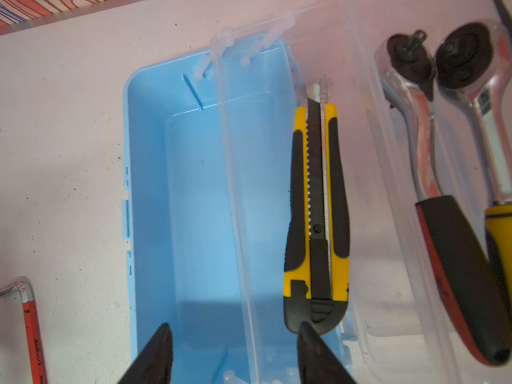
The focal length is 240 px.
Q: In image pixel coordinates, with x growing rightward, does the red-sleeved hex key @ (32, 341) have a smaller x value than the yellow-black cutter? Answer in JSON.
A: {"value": "yes"}
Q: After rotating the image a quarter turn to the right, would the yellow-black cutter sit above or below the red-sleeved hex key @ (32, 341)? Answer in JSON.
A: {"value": "below"}
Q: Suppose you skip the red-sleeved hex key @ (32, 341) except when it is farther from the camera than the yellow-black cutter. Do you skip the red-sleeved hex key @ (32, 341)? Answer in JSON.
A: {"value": "no"}
